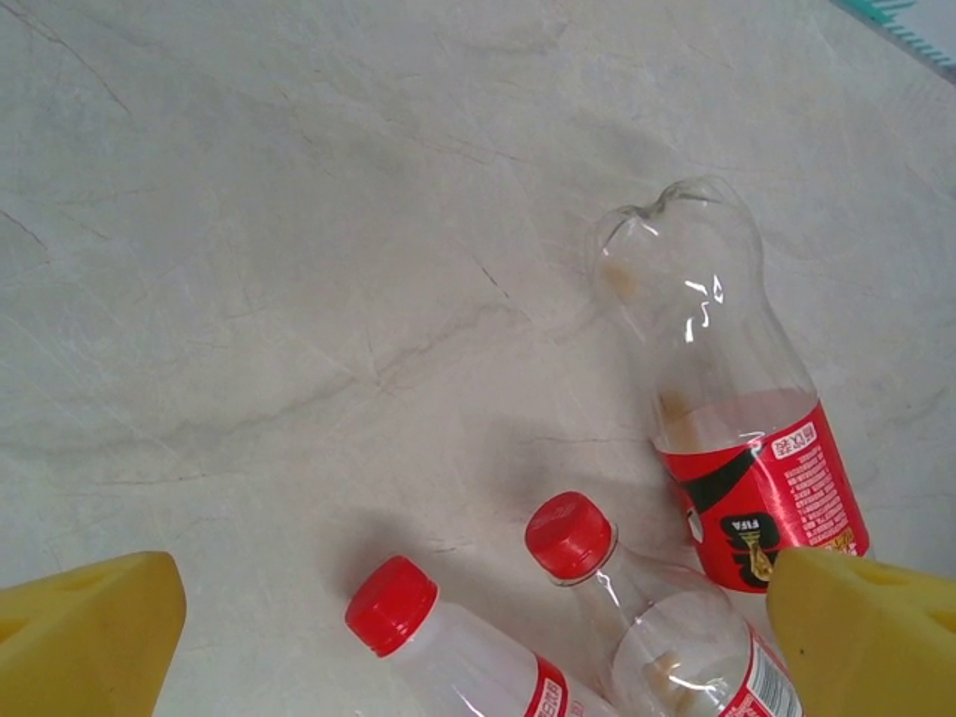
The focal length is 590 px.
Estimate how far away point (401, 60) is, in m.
0.248
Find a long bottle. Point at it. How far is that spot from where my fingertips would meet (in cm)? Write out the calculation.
Where the fingertips would meet: at (474, 582), depth: about 9.3 cm
Long bottle: at (741, 436), depth: about 22.8 cm
Ahead = object depth - fingertip depth = 22.8 - 9.3 = 13.5 cm
Right of the fingertips: about 10.5 cm
Down from the fingertips: about -0.5 cm
Total distance = sqrt(ahead^2 + right^2 + down^2) = sqrt(13.5^2 + 10.5^2 + (-0.5)^2) = 17.1 cm
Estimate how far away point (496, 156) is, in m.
0.263
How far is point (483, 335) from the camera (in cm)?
25.0
